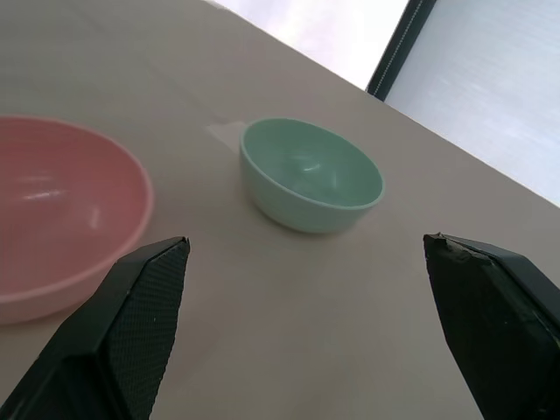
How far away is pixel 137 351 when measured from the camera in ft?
0.219

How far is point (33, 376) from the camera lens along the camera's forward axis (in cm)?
5.5

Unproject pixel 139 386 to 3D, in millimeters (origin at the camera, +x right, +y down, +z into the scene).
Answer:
(-27, 35, 67)

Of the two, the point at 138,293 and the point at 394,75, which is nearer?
the point at 138,293

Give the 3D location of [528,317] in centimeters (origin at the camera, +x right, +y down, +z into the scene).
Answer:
(4.5, 1.9, 6.1)

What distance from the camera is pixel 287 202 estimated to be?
0.833ft

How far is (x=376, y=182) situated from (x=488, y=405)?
24.8 centimetres

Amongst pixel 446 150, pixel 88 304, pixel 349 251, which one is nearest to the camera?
pixel 88 304

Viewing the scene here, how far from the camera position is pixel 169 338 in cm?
8.6

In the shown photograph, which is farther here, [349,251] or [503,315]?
[349,251]

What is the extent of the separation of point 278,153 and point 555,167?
675mm

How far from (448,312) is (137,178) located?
0.208 m

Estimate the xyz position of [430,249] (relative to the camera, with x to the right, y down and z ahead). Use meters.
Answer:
(0.044, 0.011, 0.097)

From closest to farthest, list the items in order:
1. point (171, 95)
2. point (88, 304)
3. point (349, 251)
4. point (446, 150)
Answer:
point (88, 304)
point (349, 251)
point (171, 95)
point (446, 150)

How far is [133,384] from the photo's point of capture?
0.065 metres

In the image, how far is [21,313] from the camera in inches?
6.23

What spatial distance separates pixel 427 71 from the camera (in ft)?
2.568

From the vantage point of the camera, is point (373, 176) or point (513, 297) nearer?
point (513, 297)

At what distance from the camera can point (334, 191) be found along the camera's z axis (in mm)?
342

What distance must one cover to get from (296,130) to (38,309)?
0.252 metres

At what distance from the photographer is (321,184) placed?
344mm
